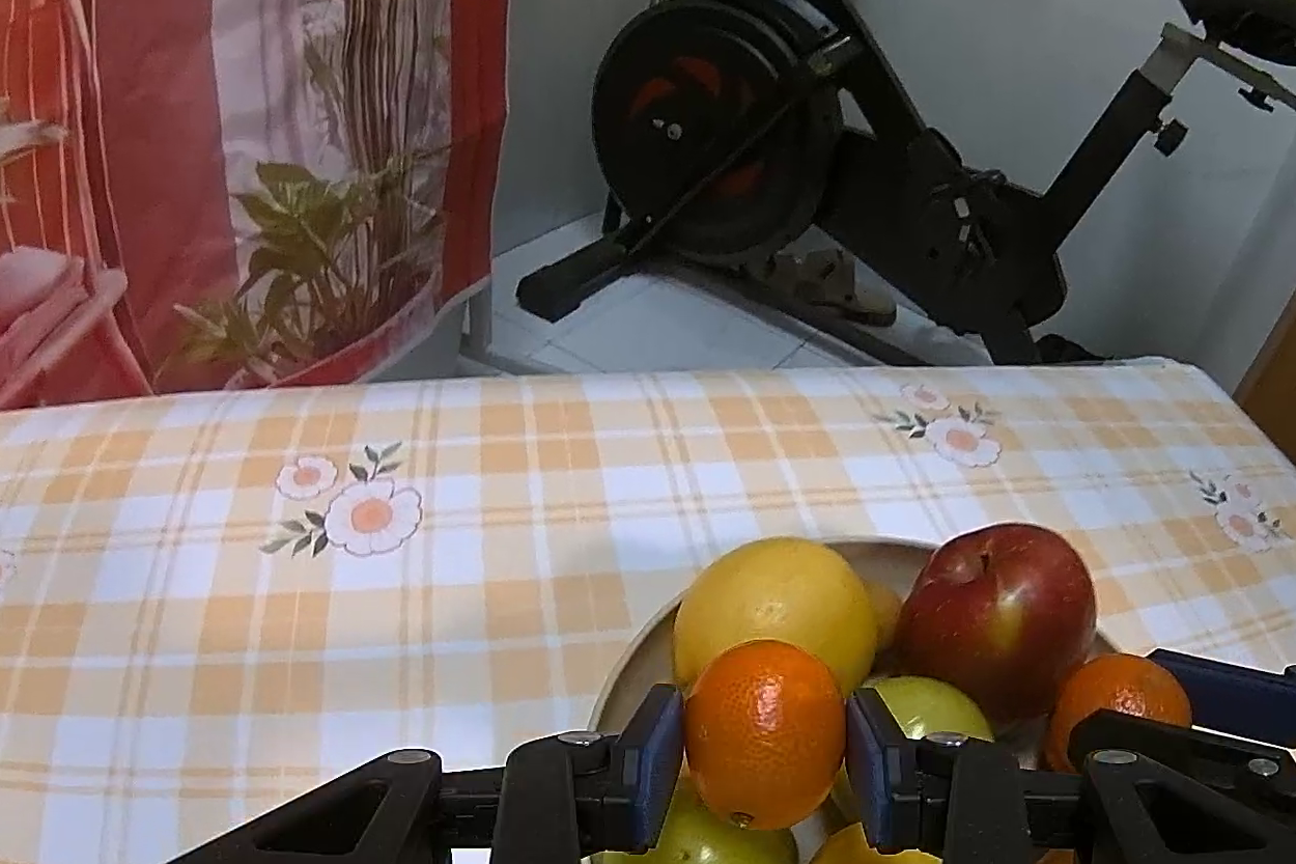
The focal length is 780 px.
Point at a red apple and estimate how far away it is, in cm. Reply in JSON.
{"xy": [996, 616], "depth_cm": 21.2}
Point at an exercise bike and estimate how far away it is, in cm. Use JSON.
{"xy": [726, 148], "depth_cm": 111.8}
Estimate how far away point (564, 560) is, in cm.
27.0
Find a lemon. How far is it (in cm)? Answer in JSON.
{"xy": [795, 593], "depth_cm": 20.8}
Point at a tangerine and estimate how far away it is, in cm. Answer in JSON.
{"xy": [766, 709], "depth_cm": 14.1}
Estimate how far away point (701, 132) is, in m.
1.125
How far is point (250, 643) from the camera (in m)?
0.216
